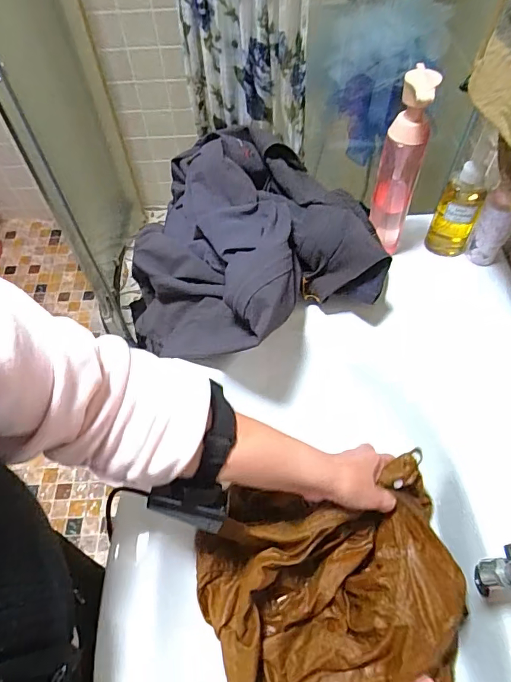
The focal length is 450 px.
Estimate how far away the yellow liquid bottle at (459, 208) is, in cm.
61.5
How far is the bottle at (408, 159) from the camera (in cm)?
56.7
